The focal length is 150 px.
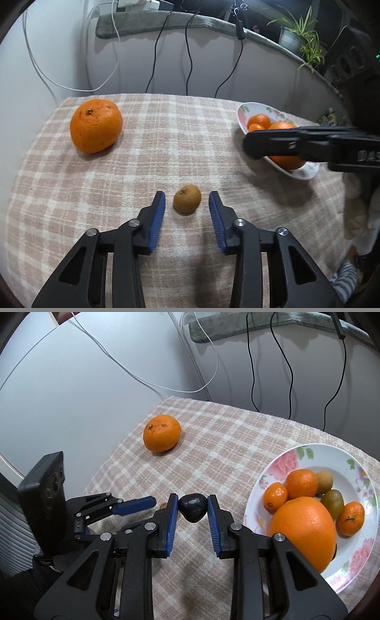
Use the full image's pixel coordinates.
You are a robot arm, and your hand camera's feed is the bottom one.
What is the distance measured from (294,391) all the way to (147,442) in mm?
392

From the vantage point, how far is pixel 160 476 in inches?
9.49

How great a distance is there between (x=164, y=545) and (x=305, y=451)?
0.17m

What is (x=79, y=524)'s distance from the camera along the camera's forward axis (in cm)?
12.3

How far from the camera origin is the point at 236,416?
0.820 ft

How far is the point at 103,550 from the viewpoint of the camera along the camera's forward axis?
0.05 meters

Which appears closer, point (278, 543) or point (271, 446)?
point (278, 543)

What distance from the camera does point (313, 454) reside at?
0.429ft

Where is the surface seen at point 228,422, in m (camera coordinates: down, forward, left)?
(-0.070, 0.249, -0.067)

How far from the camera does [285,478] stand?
139mm

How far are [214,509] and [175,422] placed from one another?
0.19 meters

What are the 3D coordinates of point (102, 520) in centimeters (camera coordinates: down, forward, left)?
(11.4, 22.9, 17.1)

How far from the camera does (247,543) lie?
6.2 centimetres

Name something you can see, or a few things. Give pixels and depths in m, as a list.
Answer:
- small dark fruit (193, 507): 0.114 m
- flowered plate (296, 459): 0.139 m

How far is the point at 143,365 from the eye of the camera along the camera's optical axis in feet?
1.07

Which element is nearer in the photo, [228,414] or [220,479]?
[220,479]

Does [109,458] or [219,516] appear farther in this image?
[109,458]

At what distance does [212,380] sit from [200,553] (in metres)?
0.52
